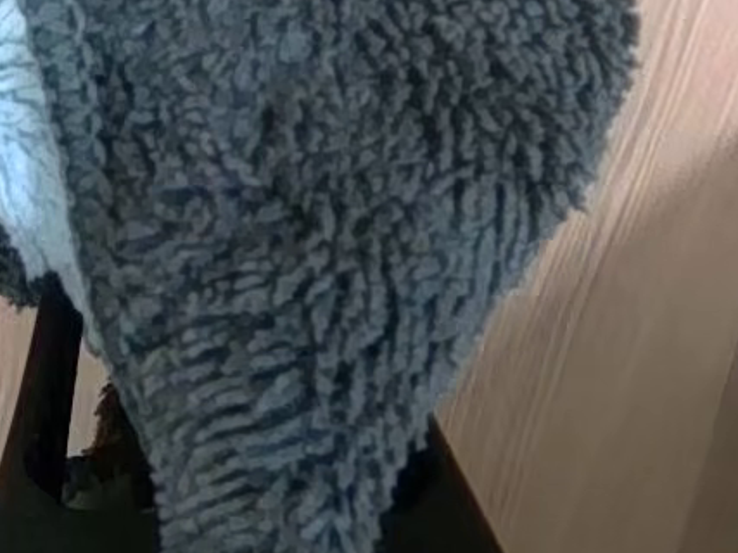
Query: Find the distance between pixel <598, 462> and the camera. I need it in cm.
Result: approximately 64.9 cm
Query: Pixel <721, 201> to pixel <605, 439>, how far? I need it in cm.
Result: approximately 14.3 cm
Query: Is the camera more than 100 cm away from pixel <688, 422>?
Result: no
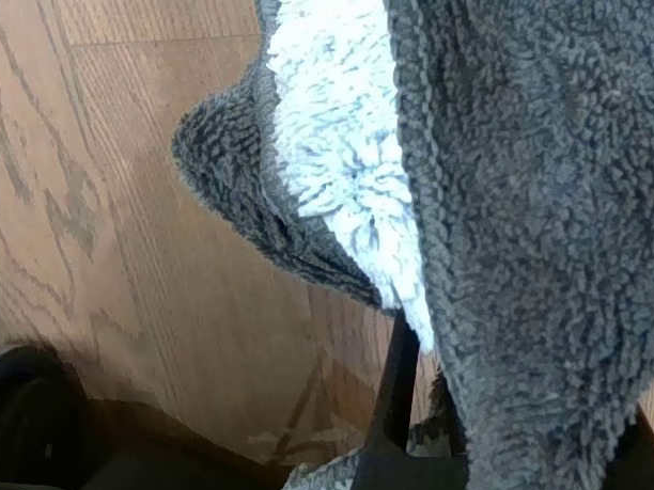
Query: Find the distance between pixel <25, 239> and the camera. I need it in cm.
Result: approximately 52.5 cm
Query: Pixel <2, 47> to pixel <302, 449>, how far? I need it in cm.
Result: approximately 35.4 cm
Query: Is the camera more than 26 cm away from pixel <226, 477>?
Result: yes
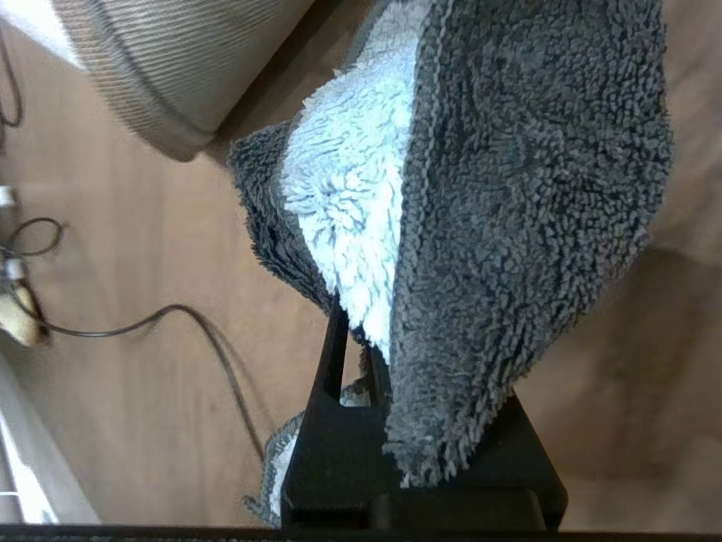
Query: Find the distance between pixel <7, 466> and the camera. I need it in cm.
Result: approximately 165.8 cm
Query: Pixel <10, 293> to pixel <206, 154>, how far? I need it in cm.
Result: approximately 75.0 cm
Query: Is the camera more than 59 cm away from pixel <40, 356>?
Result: yes
